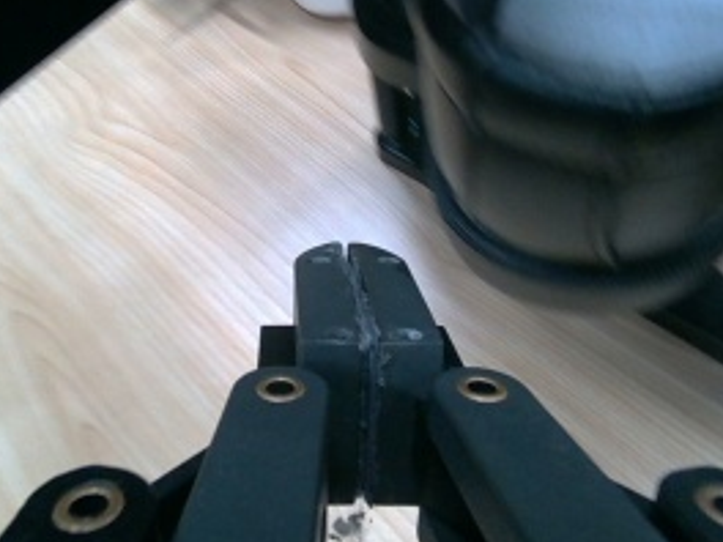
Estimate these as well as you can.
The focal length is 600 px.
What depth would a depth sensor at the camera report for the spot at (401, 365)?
around 8.2 cm
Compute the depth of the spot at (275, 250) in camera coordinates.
around 30.6 cm
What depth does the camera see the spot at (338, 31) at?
around 37.6 cm
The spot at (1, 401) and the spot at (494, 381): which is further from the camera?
the spot at (1, 401)
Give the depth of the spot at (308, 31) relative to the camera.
around 38.1 cm
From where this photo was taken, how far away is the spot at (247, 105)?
around 35.9 cm
